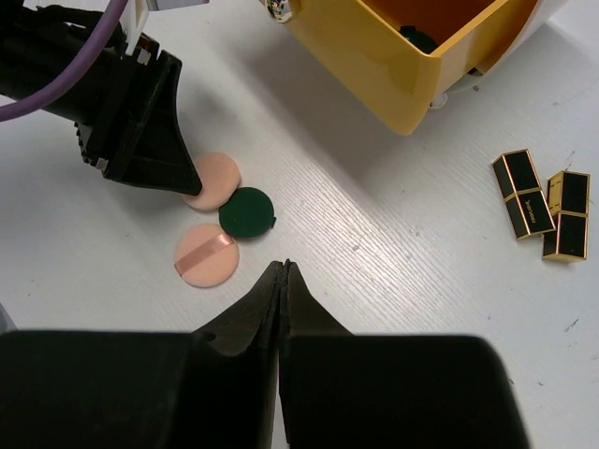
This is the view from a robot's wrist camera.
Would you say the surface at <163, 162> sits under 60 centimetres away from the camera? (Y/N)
Y
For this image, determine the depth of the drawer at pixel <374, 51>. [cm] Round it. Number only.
20
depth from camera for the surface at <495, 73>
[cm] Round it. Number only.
36
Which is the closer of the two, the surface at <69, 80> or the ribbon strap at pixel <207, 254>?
surface at <69, 80>
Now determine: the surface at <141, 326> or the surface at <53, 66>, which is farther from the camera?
surface at <141, 326>
